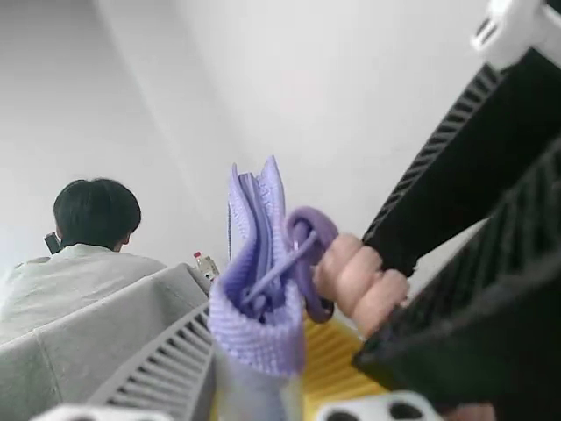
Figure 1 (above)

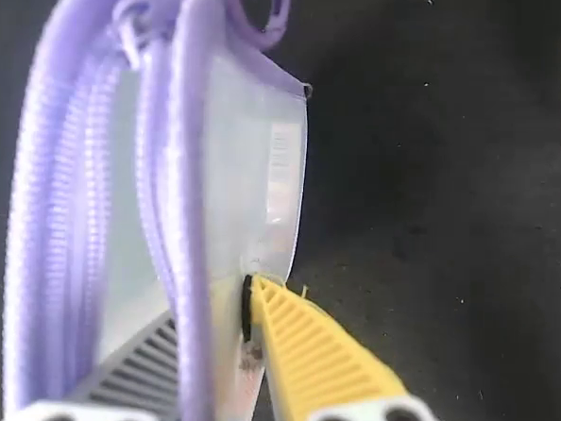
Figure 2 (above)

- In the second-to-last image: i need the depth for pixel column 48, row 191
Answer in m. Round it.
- about 1.9 metres
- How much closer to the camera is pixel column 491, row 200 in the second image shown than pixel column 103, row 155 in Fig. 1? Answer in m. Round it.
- 1.7 metres
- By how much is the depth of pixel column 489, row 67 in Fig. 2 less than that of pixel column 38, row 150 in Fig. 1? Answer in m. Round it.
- 1.6 metres
